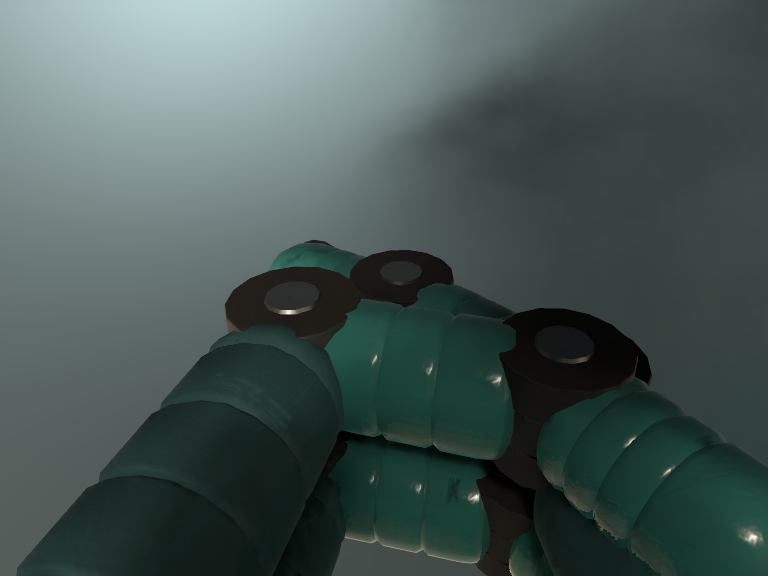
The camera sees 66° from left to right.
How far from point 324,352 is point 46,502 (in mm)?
341

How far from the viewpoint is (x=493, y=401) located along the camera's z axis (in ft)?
0.216

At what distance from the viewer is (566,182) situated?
0.731ft

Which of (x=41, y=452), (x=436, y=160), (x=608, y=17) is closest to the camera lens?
(x=608, y=17)

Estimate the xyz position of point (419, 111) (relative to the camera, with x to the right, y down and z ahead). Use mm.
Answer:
(13, -63, 210)

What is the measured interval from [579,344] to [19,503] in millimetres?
371

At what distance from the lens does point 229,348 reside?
0.222 ft

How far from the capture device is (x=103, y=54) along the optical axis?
202mm

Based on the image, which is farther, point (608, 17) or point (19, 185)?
point (19, 185)

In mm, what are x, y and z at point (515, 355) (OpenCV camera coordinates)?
(15, 8, 67)

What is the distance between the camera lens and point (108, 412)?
0.966 ft

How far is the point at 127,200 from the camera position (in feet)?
0.758

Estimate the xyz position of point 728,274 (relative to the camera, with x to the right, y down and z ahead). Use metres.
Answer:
(0.142, -0.006, 0.243)

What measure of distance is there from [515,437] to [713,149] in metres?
0.192

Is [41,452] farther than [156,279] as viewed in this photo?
Yes

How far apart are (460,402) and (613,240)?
0.627ft

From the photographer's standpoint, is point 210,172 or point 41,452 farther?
point 41,452

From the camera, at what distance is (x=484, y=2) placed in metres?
0.190

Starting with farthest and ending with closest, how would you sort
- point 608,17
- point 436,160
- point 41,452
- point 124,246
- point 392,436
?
1. point 41,452
2. point 124,246
3. point 436,160
4. point 608,17
5. point 392,436

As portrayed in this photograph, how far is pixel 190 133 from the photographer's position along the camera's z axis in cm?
21.6

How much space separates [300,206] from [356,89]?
0.050 meters

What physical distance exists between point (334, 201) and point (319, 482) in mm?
160

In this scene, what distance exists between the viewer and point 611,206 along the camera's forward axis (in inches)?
8.96
